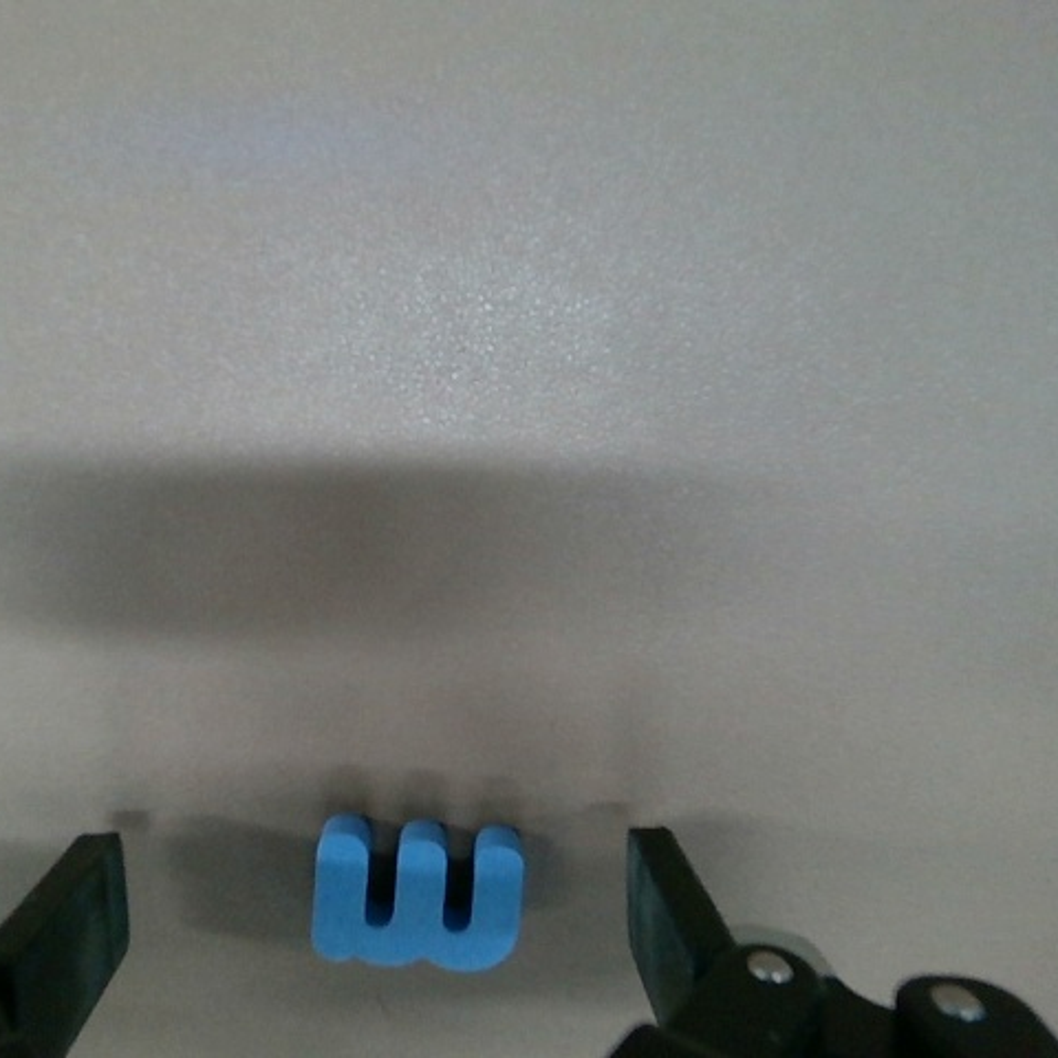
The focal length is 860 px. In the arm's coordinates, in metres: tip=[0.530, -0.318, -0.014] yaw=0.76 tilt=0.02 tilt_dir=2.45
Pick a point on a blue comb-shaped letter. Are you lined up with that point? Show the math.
Blue comb-shaped letter: pixel (466, 942)
Where the gripper would land: (378, 842)
Gap right in the image ≈ 0.016 m
Gap up in the image ≈ -0.010 m
Image right, in the arm's axes = (cos(yaw), sin(yaw)) = (cos(0.76), sin(0.76)) = (0.725, 0.689)
Image up, in the arm's axes = (-sin(yaw), cos(yaw)) = (-0.689, 0.725)
Move = gap right * image right + gap up * image up = 0.016 * (0.725, 0.689) + (-0.010) * (-0.689, 0.725) = (0.018, 0.004) m
Target = tip + move = (0.530, -0.318) + (0.018, 0.004) = (0.548, -0.314) m
Distance to move = sqrt(0.018^2 + 0.004^2) = 0.018 m
Lined up (within 0.02 m)? 0.018 < 0.02, so yes
